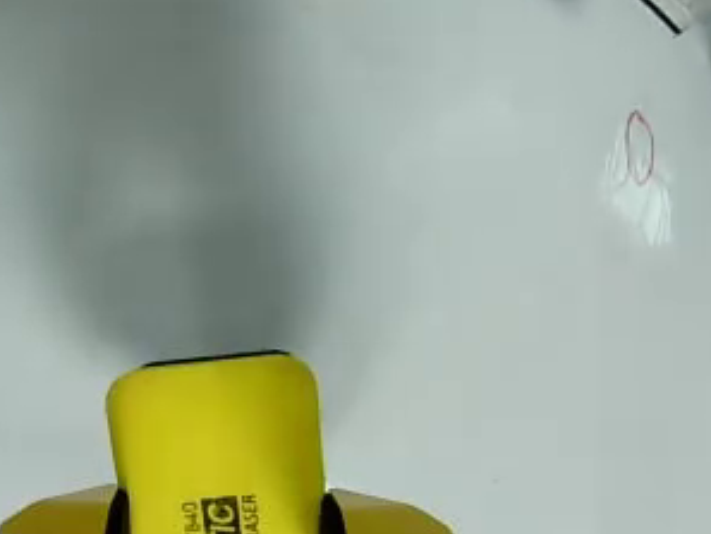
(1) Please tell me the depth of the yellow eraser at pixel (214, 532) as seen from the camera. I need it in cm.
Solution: About 9.2cm.
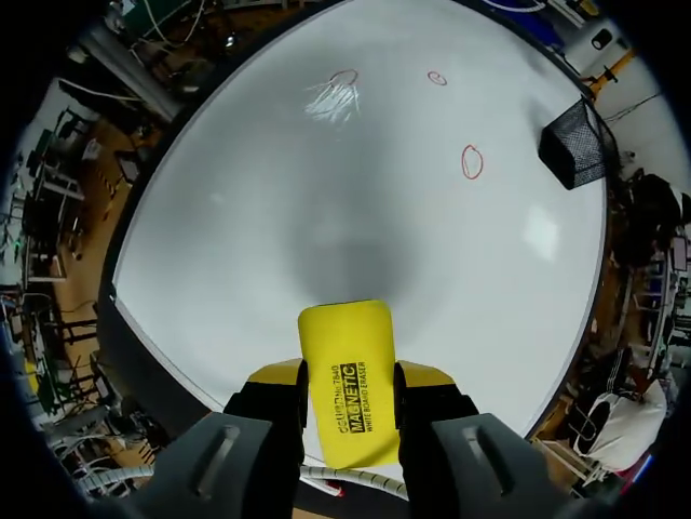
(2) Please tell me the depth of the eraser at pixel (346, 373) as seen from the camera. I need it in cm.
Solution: About 9.7cm.
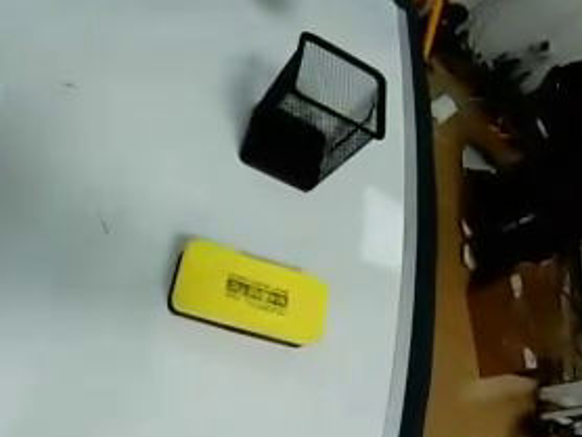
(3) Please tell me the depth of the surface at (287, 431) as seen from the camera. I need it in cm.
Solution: About 29.1cm.
